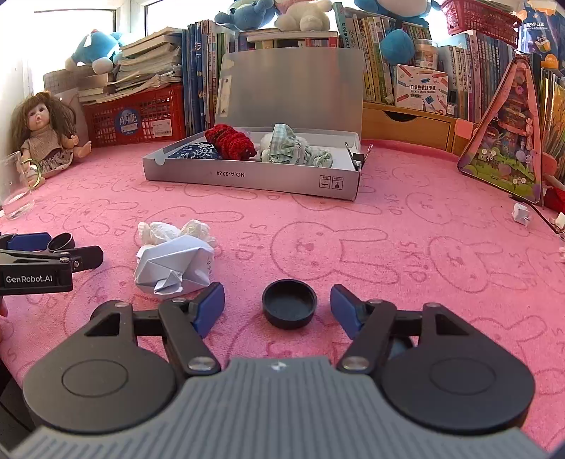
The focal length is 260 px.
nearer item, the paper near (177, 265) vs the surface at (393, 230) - The paper near (177, 265).
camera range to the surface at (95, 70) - 0.49 meters.
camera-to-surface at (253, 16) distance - 0.48 meters.
